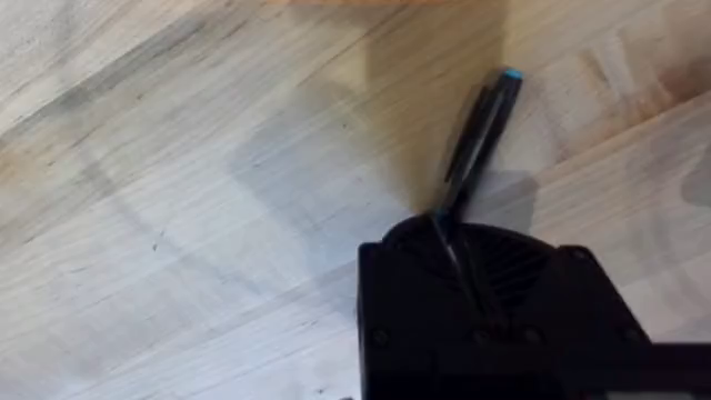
Operator: What distance separates the spot at pixel (269,340) from the spot at pixel (207,261)?
(A) 4.6 in (B) 9.0 in (C) 17.3 in (D) 2.4 in
Robot: (D) 2.4 in
Operator: how far the spot at pixel (641,151) from the spot at pixel (360,16)
(A) 5.9 in (B) 3.2 in
Robot: (A) 5.9 in
Operator: Distance from camera: which is greater, the spot at pixel (641,151) or the spot at pixel (360,16)?
(A) the spot at pixel (360,16) (B) the spot at pixel (641,151)
Robot: (B) the spot at pixel (641,151)
Operator: Looking from the camera, how much further away is the spot at pixel (269,340) than the spot at pixel (629,169)?
(A) 1.4 in (B) 3.1 in
Robot: (A) 1.4 in
Operator: Tell me by how much the spot at pixel (207,261) is farther from the camera than the spot at pixel (442,53).
(A) 0.9 in (B) 1.5 in (C) 0.5 in (D) 0.3 in
Robot: (B) 1.5 in
Operator: How far would I have to move to get from the spot at pixel (129,353) to the spot at pixel (442,53) in a straight line?
(A) 20.0 in (B) 13.6 in (C) 9.3 in
Robot: (C) 9.3 in
